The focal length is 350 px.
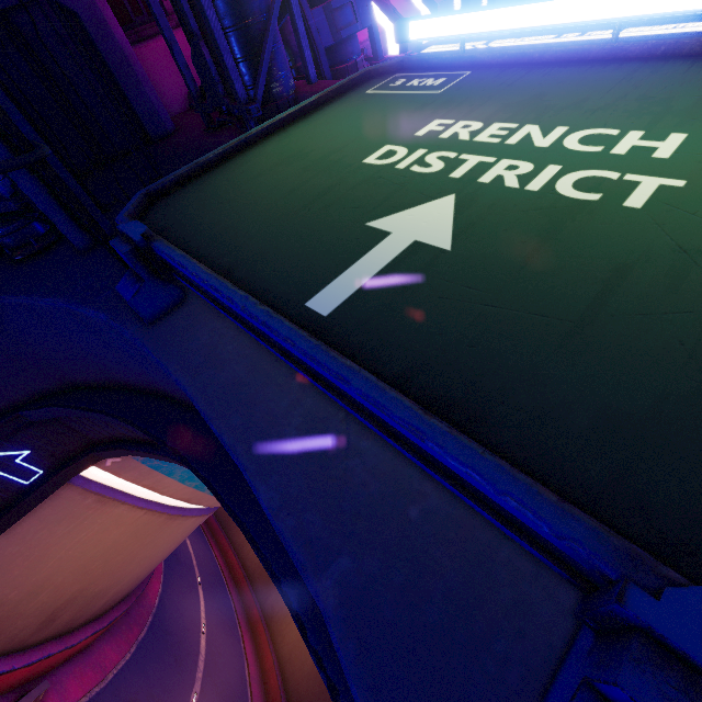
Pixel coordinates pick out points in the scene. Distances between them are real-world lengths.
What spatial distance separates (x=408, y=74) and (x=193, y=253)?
16.8 feet

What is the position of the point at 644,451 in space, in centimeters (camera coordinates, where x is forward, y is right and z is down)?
(149, 125, 43)

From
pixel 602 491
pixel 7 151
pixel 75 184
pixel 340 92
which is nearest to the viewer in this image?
pixel 602 491

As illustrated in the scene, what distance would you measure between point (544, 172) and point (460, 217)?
908 millimetres

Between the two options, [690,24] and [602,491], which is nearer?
[602,491]

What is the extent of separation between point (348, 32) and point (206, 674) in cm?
3391

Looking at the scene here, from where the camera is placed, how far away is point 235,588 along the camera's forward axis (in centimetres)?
3800

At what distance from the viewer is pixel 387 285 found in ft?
8.42

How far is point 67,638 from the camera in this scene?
48.4 ft

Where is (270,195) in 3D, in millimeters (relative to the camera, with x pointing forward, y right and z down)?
(4066, -934, -1798)

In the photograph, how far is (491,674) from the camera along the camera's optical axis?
5.37ft

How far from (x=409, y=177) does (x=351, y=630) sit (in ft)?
12.2

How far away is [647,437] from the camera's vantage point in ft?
5.00

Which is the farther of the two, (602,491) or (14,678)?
(14,678)

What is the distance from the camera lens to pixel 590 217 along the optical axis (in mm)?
2533

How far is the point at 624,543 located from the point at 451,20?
6944 mm

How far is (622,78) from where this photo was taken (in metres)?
3.91

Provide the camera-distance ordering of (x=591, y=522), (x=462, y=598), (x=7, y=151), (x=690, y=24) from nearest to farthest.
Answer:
1. (x=591, y=522)
2. (x=462, y=598)
3. (x=7, y=151)
4. (x=690, y=24)

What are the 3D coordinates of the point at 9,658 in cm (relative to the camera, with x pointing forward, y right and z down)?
(1227, -1194, 1075)

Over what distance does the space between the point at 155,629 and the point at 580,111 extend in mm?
31311

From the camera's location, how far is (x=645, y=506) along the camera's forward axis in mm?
1369

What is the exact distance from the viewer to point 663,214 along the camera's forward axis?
2.38m

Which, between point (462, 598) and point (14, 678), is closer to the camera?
point (462, 598)
